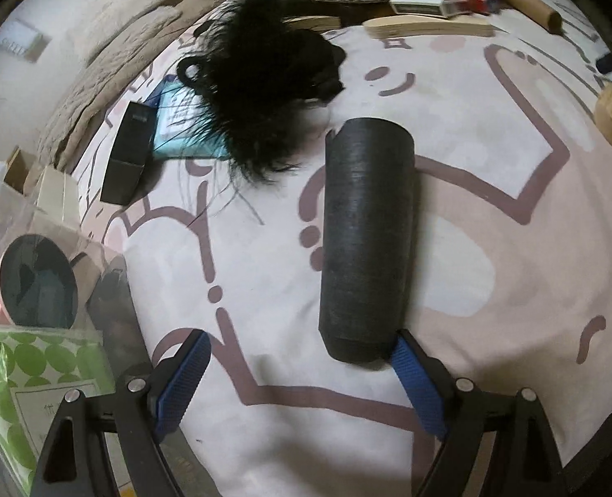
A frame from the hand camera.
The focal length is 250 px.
The estimated depth of the black cylinder at [367, 233] from the camera is 0.098 m.
The estimated depth of pixel [380, 250] from the camera is 0.098 m.
The estimated depth of pixel [213, 97] from the camera is 0.152 m.
